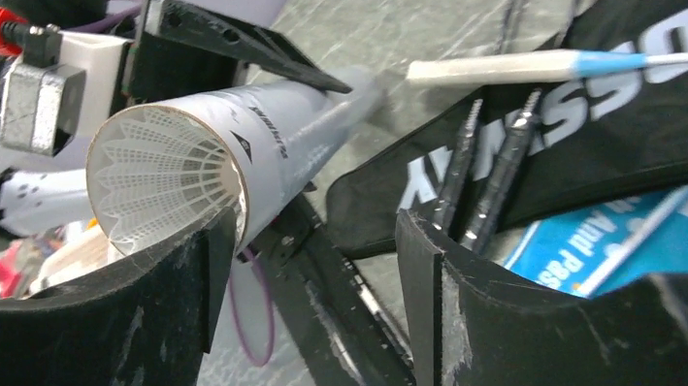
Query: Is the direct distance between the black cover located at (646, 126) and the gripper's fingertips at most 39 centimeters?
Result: Yes.
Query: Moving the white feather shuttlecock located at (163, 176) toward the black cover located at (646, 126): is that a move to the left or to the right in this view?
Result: right
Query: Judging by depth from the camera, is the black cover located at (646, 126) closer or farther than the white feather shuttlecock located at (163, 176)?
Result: farther
